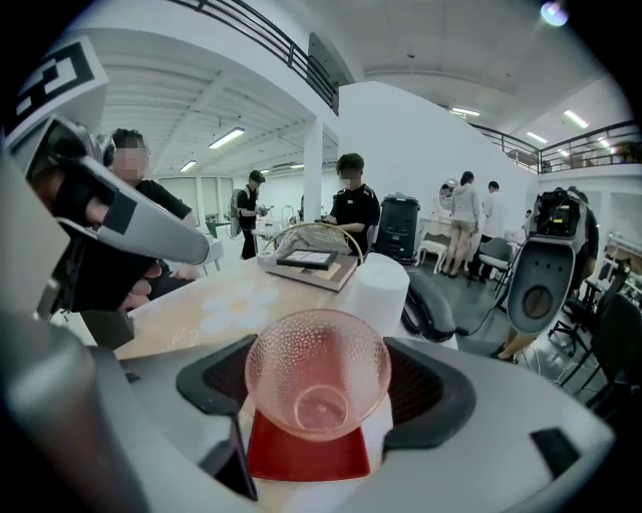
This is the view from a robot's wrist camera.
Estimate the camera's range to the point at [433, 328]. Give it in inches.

~7.6 inches

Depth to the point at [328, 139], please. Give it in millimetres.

~2651 millimetres

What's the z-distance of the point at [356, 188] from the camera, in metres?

~1.190 metres

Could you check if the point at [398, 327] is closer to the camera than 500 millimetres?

Yep

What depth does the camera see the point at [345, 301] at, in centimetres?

~31.4 centimetres

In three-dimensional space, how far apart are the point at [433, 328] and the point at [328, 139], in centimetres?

~357.6 centimetres

